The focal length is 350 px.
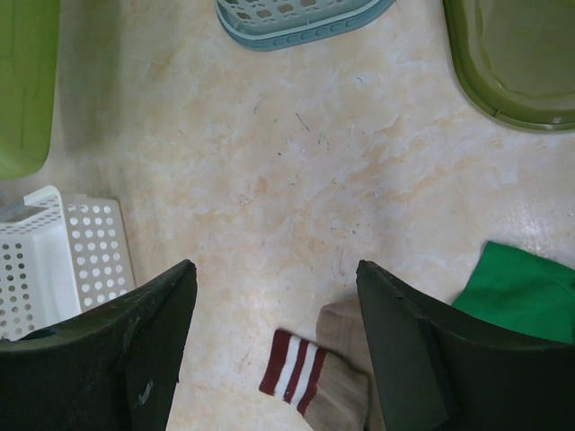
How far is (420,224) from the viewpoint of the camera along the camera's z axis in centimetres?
30.4

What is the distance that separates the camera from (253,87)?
37.2 cm

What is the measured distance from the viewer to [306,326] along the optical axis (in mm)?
347

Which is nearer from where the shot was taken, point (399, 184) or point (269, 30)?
point (399, 184)

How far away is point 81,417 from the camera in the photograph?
6.5 cm

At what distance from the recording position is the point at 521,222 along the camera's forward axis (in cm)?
27.4

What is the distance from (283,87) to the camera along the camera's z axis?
0.357 metres

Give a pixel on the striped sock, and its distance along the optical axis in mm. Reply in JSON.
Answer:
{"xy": [296, 364], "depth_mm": 344}

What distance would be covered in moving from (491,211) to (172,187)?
0.332m

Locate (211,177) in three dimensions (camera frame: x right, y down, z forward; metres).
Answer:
(-0.085, -0.046, 0.393)

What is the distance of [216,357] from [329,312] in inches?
6.17

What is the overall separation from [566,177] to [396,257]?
0.140 metres

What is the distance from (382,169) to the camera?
12.50 inches

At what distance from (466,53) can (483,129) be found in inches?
2.41

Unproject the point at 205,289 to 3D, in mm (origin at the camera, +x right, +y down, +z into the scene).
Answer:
(-93, 80, 397)

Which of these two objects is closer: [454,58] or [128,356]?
[128,356]

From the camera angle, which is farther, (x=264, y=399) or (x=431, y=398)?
(x=264, y=399)

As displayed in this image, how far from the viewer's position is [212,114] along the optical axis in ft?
1.290
